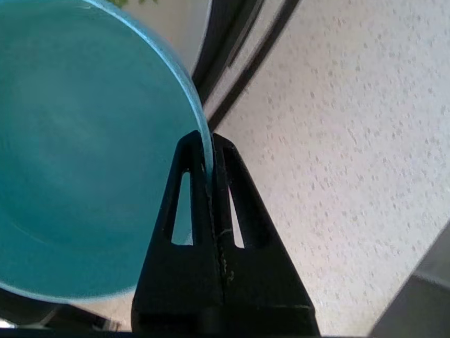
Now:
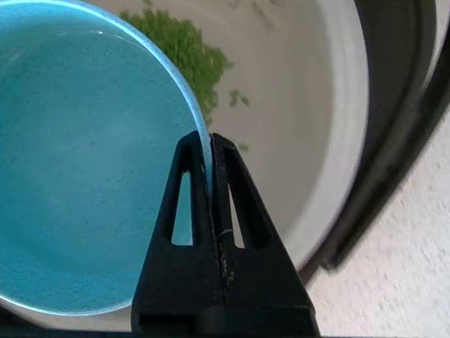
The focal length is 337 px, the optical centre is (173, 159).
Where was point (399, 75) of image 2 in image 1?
out of view
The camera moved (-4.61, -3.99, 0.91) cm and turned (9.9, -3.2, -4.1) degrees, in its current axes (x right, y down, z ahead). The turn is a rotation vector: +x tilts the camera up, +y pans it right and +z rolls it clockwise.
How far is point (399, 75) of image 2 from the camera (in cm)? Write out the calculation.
Same point in image 1: out of view, so can't triangulate
Depth ≈ 16.9 cm
